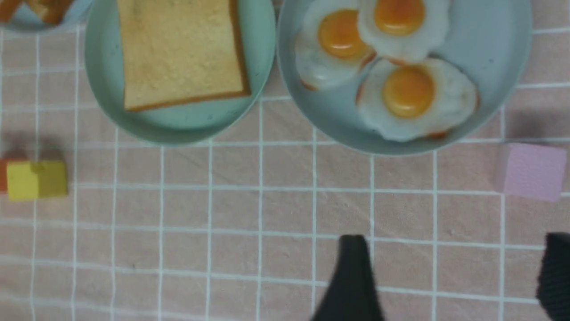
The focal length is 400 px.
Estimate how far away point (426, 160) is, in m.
0.317
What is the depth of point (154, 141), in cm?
36.3
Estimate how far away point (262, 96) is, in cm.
35.3
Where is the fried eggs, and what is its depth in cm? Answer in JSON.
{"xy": [407, 91], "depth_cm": 31.0}
